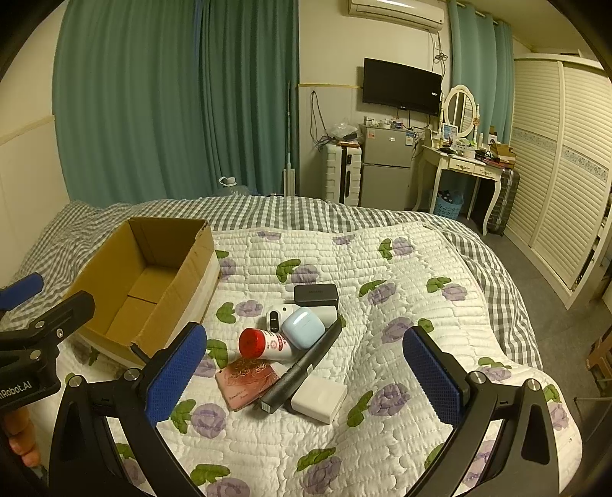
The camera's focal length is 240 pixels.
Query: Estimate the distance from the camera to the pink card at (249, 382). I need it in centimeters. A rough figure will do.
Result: 25cm
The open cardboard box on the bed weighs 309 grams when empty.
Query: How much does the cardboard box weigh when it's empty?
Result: 309 grams
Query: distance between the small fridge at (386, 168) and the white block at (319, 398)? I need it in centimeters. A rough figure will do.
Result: 179cm
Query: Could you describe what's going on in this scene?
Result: This is a bedroom where a pile of small items and an open cardboard box sit on a bed, with black gripper jaws with blue pads reaching in from the front. Behind the bed are teal curtains, a wall-mounted screen, a small fridge, a suitcase and a dressing table with an oval mirror. A white louvered wardrobe stands on the right.
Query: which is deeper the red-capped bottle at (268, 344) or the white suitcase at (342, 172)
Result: The white suitcase
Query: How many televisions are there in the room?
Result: There is one television.
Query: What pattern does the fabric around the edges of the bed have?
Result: It has a dark and white checkered gingham pattern.
